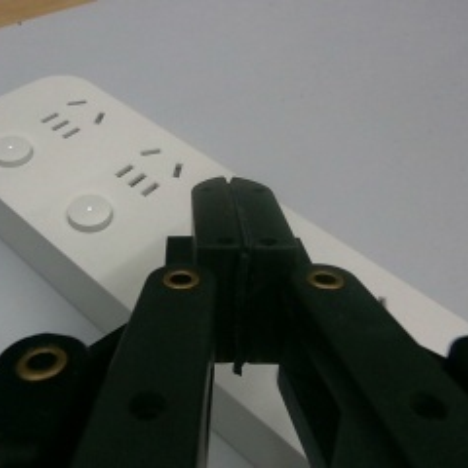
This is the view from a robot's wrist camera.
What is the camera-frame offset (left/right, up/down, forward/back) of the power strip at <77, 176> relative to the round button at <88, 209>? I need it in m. left: 0.007; up: 0.013; forward: 0.012
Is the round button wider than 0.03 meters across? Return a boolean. false
